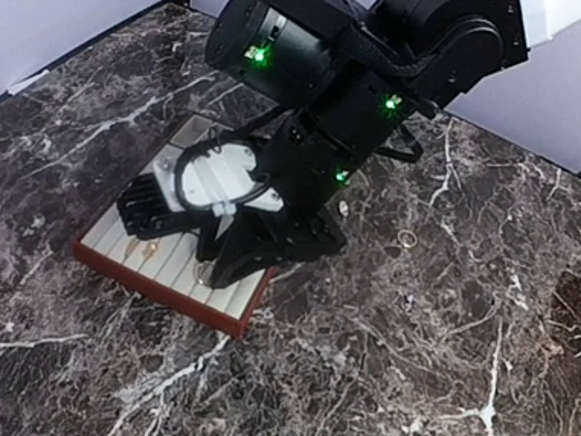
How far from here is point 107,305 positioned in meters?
0.394

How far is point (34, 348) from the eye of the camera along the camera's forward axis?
0.354 metres

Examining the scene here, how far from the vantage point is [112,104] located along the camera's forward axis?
22.30 inches

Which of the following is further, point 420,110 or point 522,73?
point 522,73

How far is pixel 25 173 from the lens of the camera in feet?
1.540

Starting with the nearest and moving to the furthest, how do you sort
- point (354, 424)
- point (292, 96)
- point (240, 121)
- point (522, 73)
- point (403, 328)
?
point (292, 96) → point (354, 424) → point (403, 328) → point (240, 121) → point (522, 73)

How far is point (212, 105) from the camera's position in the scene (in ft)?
1.958

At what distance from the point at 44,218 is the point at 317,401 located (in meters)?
0.284

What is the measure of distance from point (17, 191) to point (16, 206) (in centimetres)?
2.1

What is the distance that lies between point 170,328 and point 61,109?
12.01 inches

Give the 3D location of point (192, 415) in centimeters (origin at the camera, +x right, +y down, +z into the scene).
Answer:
(-6.9, 14.0, 34.9)

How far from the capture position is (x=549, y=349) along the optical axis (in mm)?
445

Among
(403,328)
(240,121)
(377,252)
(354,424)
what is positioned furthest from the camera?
(240,121)

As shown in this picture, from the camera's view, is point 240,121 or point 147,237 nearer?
point 147,237

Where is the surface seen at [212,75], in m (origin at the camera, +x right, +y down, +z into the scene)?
(-0.099, -0.180, 0.642)

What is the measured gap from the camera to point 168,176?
0.298 meters

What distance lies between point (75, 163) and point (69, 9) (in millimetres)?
268

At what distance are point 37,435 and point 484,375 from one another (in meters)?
0.356

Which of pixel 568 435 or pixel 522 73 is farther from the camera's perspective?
pixel 522 73

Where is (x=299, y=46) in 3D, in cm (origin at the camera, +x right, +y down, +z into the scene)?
(0.5, -8.9, 26.2)

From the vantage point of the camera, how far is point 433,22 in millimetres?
252

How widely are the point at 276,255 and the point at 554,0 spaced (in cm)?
23.3

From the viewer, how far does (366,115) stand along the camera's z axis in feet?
0.973
